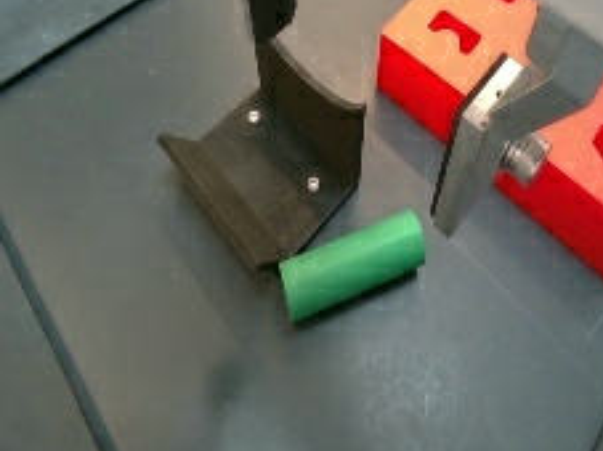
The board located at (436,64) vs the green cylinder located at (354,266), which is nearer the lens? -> green cylinder
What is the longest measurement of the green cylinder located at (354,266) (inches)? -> 4.0
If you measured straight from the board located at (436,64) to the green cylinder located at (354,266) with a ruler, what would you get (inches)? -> 5.7
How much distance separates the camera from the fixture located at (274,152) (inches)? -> 13.8
